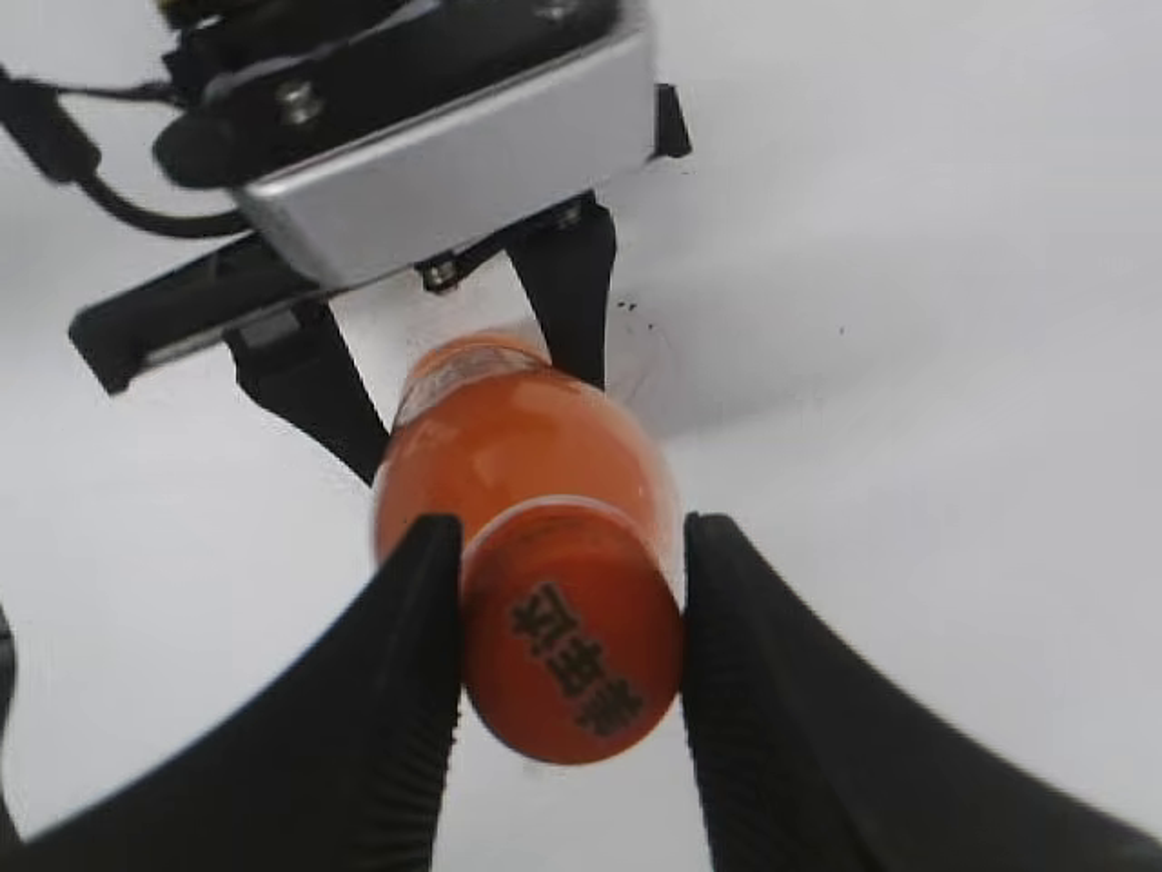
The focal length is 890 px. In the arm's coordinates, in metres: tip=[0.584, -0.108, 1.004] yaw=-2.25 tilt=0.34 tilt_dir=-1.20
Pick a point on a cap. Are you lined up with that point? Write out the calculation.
Cap: at (578, 644)
Going straight down, the gripper lands at: (576, 590)
Offset right in the image ≈ -0.002 m
Offset up in the image ≈ -0.002 m
Image right, in the arm's axes = (cos(yaw), sin(yaw)) = (cos(-2.25), sin(-2.25)) = (-0.628, -0.778)
Image up, in the arm's axes = (-sin(yaw), cos(yaw)) = (0.778, -0.628)
Move = offset right × image right + offset up × image up = -0.002 × (-0.628, -0.778) + (-0.002) × (0.778, -0.628) = (0.000, 0.003) m
New position = tip + move = (0.584, -0.108) + (0.000, 0.003) = (0.584, -0.105) m
Distance to move = √(0.000² + 0.003²) = 0.003 m
Lined up (within 0.02 m)? 0.003 < 0.02, so yes
